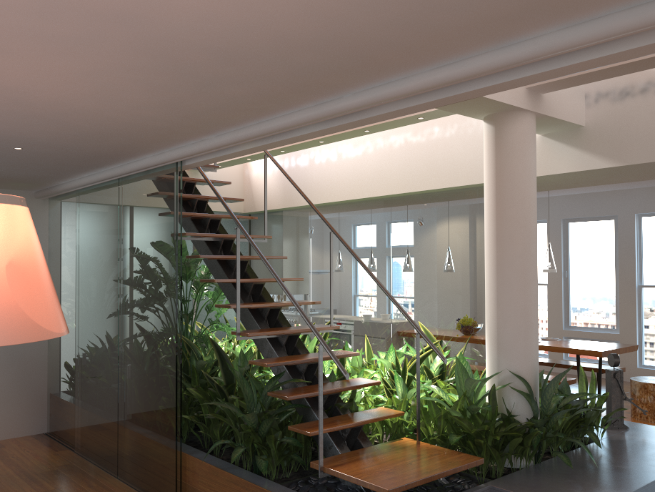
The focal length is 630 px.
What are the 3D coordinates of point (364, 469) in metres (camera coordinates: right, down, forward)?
(0.19, 1.17, 3.31)

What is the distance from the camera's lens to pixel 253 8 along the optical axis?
1.87 metres

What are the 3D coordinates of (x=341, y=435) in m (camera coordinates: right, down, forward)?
(0.08, 1.12, 3.74)

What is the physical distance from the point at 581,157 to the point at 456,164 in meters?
1.09

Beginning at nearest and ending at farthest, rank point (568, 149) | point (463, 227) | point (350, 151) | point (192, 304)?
1. point (568, 149)
2. point (463, 227)
3. point (350, 151)
4. point (192, 304)

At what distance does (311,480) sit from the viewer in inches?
145

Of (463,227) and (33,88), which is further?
(463,227)

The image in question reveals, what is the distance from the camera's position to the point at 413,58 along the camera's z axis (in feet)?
7.63

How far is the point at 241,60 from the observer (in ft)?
7.62

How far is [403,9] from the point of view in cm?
188

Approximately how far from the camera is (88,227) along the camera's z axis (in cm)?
528

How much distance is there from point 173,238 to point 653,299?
23.6ft

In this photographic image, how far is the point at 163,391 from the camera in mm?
4209

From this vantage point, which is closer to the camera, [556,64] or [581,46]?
[581,46]

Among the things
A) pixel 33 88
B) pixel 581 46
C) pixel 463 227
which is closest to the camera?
pixel 581 46

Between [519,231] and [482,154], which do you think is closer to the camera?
[519,231]

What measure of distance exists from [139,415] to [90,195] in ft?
6.28

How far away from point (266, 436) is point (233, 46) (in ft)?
8.03

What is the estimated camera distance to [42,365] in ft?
20.0

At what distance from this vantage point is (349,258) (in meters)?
6.48

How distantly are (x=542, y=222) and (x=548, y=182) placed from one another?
5.17 metres

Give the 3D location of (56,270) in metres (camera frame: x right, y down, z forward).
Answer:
(-2.57, 0.23, 5.97)

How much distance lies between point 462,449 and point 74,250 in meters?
3.74
